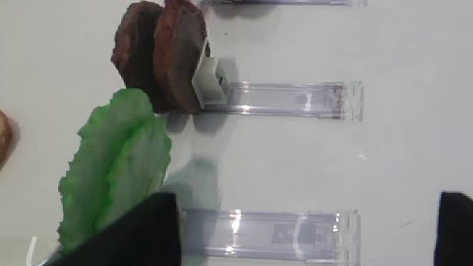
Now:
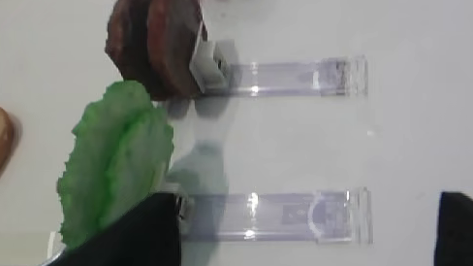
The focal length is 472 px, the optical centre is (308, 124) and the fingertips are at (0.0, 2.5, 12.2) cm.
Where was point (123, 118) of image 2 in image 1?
[127, 125]
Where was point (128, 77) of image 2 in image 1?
[132, 86]
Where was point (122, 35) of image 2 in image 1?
[129, 45]
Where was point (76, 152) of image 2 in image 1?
[80, 153]
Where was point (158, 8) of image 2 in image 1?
[166, 21]
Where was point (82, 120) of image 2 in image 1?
[88, 123]
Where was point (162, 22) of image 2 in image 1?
[169, 35]
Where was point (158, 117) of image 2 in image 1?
[159, 128]
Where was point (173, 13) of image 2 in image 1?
[180, 27]
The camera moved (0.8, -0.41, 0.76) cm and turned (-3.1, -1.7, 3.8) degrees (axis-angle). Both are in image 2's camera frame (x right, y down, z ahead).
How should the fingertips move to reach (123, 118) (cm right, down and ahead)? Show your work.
In image 1: (127, 125)
Lens distortion: small
Without the rotation = (127, 125) rotated by (3.1, 1.7, -3.8) degrees = (142, 111)
Parallax in x = 142 - 123 = 19 px
Pixels from centre = 142 - 308 = -166 px
Depth = (focal length * move right - pixels from centre * move ahead) / parallax = (472 * 0.8 - (-166) * 0.76) / 19 = (377.6 - (-126.16)) / 19 = 503.76 / 19 = 26.5 cm
Right of the camera = (x - centre x) * depth / focal length = (123 - 308) * 26.5 / 472 = -10.4 cm
Down from the camera = (y - centre y) * depth / focal length = (118 - 124) * 26.5 / 472 = -0.3 cm
From the fingertips = (right, down, depth) - fingertips = (-10.4, -0.3, 26.5) - (0.0, 2.5, 12.2) = (-10.4, -2.8, 14.3) cm
Between the fingers? no
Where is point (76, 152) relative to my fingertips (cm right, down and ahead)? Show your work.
In image 1: (80, 153)
Lens distortion: small
Without the rotation = (80, 153) rotated by (3.1, 1.7, -3.8) degrees = (99, 142)
Parallax in x = 99 - 76 = 23 px
Pixels from centre = 99 - 308 = -209 px
Depth = (focal length * move right - pixels from centre * move ahead) / parallax = (472 * 0.8 - (-209) * 0.76) / 23 = (377.6 - (-158.84)) / 23 = 536.44 / 23 = 23.3 cm
Right of the camera ≈ -11.3 cm
Down from the camera ≈ 1.4 cm
From the fingertips = (right, down, depth) - fingertips = (-11.3, 1.4, 23.3) - (0.0, 2.5, 12.2) = (-11.3, -1.1, 11.1) cm
Between the fingers? no
